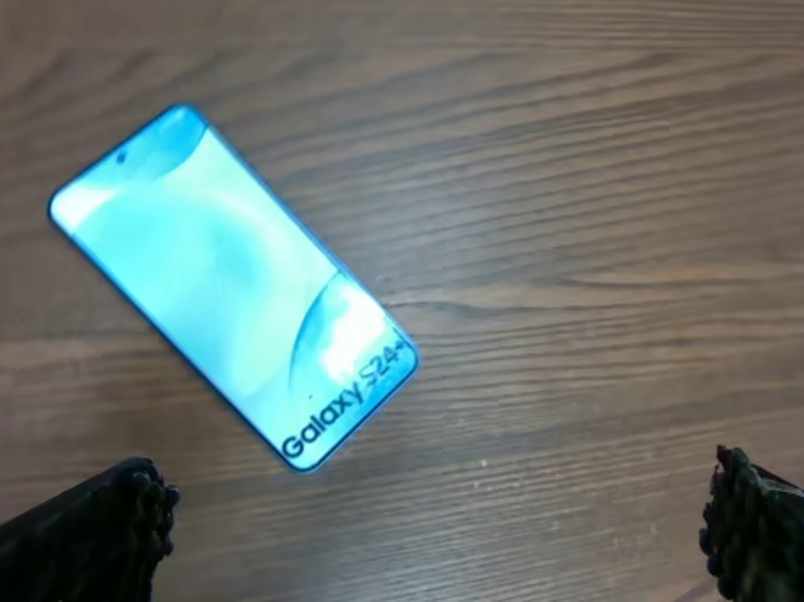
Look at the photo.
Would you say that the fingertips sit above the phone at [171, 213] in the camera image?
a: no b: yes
a
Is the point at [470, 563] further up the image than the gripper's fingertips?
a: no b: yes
a
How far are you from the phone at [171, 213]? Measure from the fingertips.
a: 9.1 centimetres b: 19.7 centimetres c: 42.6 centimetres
b
